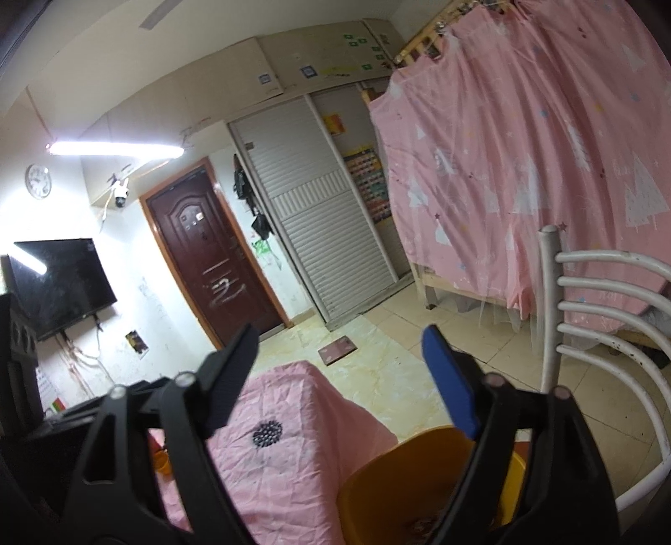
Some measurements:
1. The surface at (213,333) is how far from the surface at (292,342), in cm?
95.7 cm
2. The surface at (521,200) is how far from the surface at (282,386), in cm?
101.9 cm
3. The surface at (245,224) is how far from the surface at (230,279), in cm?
63.1 cm
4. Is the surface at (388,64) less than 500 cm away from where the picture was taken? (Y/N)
Y
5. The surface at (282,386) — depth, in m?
0.385 m
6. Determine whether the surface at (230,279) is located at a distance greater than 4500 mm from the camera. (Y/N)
N
